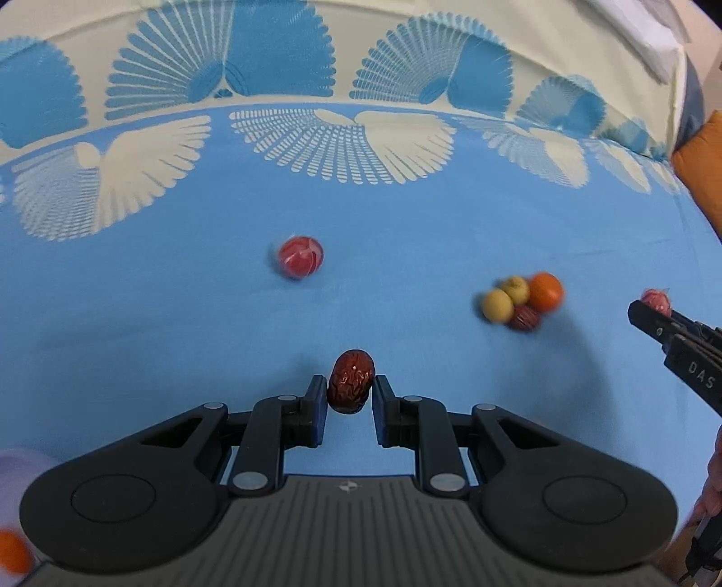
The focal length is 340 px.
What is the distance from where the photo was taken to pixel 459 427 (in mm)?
94

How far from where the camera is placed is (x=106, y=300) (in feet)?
0.702

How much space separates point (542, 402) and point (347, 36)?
1.418ft

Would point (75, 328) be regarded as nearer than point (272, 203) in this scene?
Yes

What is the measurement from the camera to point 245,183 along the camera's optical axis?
0.954 feet

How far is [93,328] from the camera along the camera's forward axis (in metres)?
0.201

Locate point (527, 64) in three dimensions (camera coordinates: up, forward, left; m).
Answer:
(0.379, 0.383, -0.283)

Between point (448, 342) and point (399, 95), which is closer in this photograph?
point (448, 342)

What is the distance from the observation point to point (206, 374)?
204 millimetres

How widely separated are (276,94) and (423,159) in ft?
0.630

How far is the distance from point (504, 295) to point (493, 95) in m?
0.372

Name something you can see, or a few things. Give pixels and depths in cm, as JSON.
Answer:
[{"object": "blue cloth", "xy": [181, 325], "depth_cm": 21.7}, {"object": "wrinkled red date", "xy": [351, 382], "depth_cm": 14.9}]

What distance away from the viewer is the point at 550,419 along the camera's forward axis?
221 mm

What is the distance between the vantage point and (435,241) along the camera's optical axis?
29.1cm

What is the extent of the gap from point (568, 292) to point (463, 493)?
1.017ft

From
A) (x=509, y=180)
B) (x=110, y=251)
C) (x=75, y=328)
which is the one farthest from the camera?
(x=509, y=180)

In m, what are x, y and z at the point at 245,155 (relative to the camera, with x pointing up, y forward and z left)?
(0.149, 0.308, 0.108)

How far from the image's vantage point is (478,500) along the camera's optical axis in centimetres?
5.4
